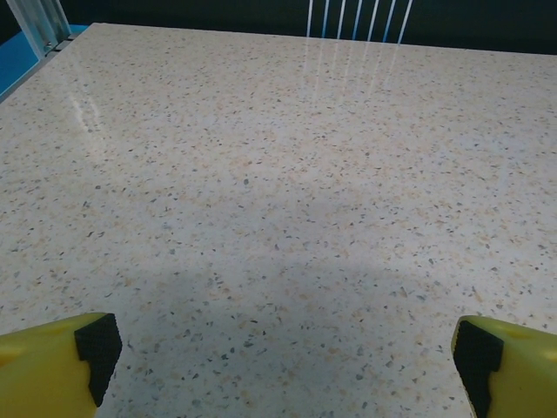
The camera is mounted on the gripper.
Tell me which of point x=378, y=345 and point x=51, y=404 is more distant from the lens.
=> Point x=378, y=345
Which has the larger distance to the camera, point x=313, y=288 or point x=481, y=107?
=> Point x=481, y=107
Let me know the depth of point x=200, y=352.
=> 6.3 in
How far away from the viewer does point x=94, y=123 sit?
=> 10.7 in
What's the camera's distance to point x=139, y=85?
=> 12.3 in
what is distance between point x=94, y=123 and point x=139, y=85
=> 2.5 in
